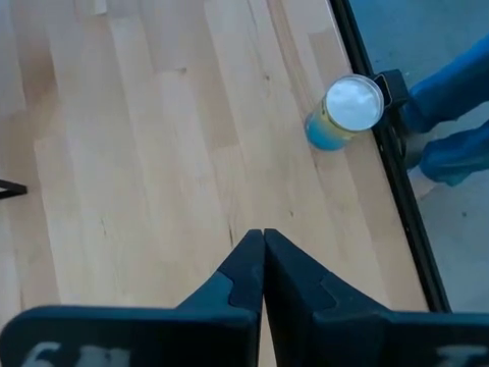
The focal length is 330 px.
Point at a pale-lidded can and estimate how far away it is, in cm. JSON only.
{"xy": [347, 111], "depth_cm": 37.1}
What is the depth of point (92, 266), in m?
0.439
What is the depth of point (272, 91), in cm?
47.7
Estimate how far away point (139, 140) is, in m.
0.464
